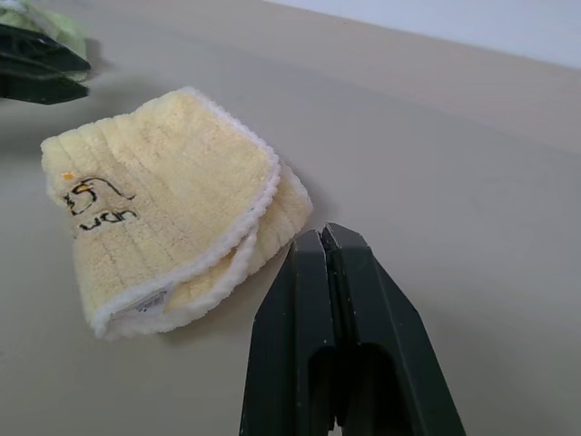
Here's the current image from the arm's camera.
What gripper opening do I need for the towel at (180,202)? About 11.9 centimetres
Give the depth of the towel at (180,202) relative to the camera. About 19.5 centimetres
